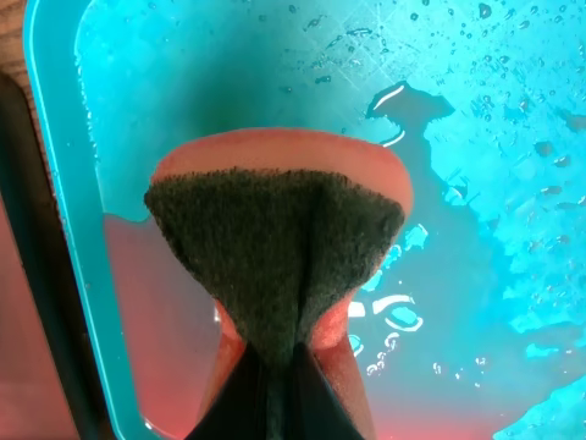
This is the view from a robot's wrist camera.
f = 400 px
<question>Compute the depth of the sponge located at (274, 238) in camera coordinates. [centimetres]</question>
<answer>8.3</answer>
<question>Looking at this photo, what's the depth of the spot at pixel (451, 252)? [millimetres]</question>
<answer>208</answer>
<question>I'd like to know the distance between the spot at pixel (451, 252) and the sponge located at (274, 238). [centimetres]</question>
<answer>15.2</answer>
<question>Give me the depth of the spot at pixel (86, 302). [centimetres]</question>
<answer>20.6</answer>
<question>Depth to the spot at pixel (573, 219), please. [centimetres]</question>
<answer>20.0</answer>
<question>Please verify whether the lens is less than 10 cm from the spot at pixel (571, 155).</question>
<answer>no</answer>
